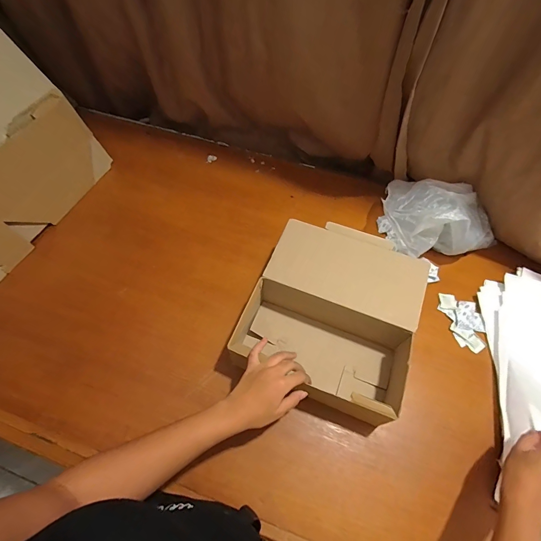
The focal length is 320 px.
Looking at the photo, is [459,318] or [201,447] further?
[459,318]

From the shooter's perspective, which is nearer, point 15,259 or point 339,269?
point 339,269

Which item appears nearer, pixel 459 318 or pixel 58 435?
pixel 58 435

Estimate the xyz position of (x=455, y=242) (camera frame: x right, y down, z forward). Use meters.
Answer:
(0.377, -0.057, 0.656)

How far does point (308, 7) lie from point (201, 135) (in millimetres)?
442

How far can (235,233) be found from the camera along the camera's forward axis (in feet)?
2.417

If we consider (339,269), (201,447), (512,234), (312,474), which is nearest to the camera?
(201,447)

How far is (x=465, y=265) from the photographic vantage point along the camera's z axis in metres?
0.698

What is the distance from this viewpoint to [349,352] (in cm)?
58.9

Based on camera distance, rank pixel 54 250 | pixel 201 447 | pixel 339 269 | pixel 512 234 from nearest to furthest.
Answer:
pixel 201 447
pixel 339 269
pixel 512 234
pixel 54 250

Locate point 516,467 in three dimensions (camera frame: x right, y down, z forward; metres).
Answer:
(0.320, 0.256, 0.419)

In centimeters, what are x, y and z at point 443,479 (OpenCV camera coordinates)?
(27.0, 32.7, 50.4)

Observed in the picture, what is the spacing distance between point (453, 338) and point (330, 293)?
0.865 ft

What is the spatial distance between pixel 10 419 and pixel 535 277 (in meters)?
1.018

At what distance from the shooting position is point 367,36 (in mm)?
537

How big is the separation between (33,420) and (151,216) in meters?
0.450

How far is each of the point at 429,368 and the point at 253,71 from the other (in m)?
0.703

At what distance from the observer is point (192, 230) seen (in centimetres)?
73.6

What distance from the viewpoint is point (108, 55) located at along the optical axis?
0.854 metres

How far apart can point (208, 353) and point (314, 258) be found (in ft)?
0.897

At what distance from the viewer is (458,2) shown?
1.497ft

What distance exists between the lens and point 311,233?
61.0cm

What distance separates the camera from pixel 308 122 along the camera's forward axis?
2.554 feet
